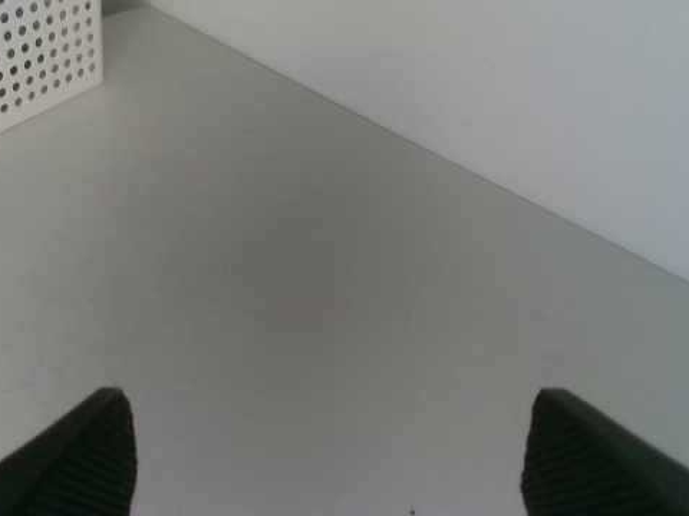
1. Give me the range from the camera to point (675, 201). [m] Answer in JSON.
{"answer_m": 0.567}
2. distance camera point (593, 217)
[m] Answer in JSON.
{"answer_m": 0.619}
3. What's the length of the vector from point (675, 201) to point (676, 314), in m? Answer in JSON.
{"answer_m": 0.096}
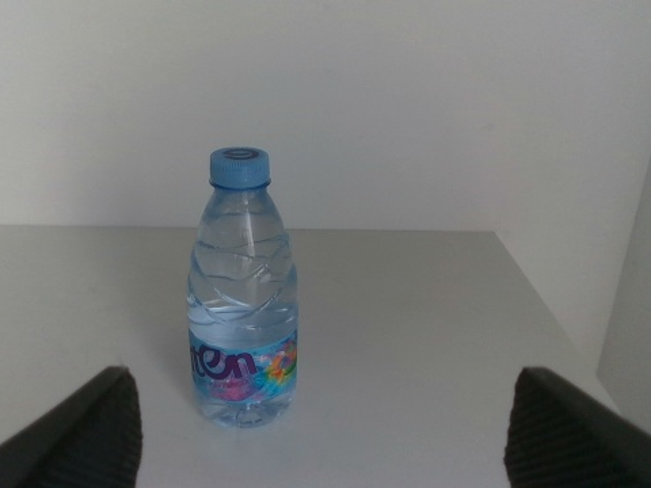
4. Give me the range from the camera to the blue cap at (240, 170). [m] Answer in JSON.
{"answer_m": 0.318}
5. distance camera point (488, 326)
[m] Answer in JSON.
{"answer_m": 0.500}
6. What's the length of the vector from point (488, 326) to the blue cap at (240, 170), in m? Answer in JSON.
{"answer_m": 0.273}
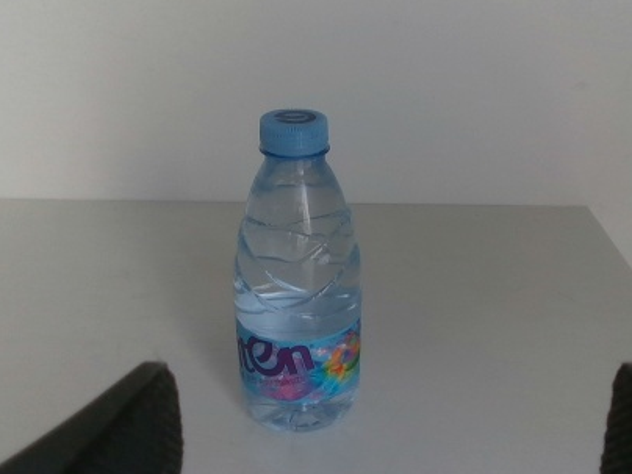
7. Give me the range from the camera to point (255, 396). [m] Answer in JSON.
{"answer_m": 0.373}
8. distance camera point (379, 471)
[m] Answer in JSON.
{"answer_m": 0.356}
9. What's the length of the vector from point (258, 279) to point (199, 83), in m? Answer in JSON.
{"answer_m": 0.327}
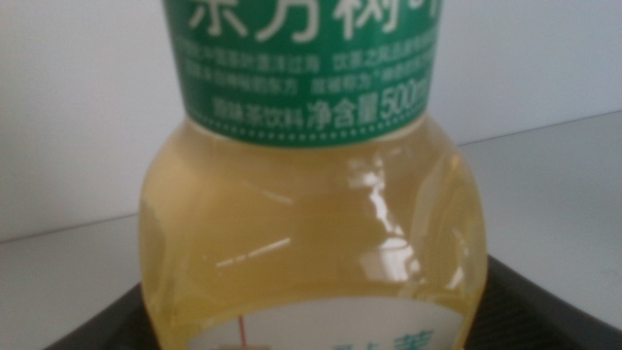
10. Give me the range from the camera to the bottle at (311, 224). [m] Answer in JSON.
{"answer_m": 0.297}
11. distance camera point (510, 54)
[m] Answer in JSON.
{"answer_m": 0.302}
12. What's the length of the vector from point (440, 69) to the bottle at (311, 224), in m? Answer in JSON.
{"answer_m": 0.135}
